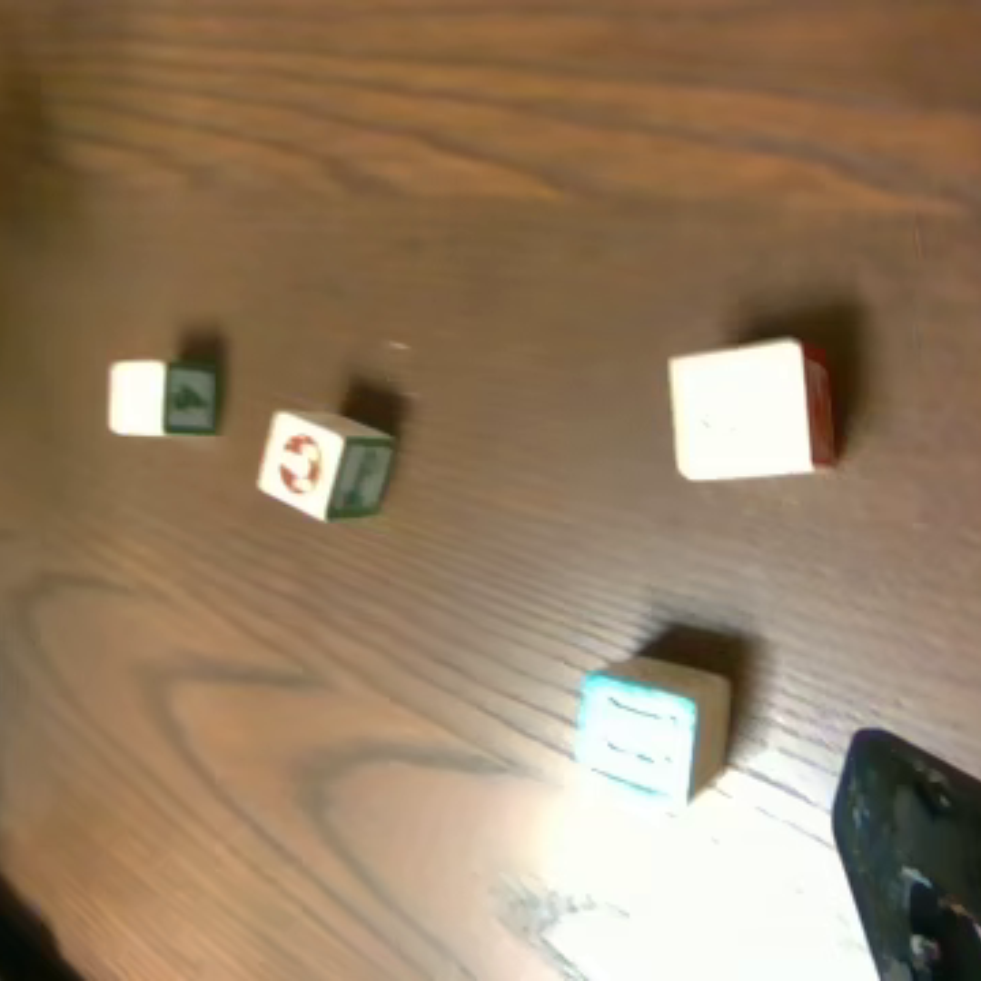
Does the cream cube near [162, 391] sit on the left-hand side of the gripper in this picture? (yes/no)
Yes
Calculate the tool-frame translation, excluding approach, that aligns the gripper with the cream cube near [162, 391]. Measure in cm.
left by 8.6, down by 3.6
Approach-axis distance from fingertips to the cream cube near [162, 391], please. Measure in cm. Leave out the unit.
25.2
